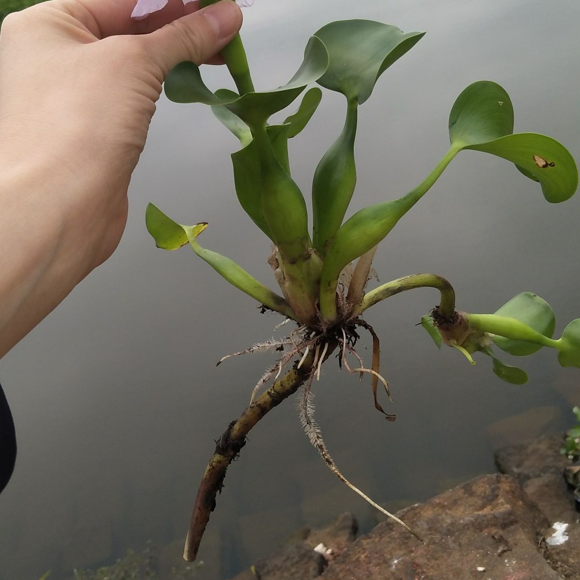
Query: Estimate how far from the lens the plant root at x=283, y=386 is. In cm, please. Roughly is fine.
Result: 37 centimeters
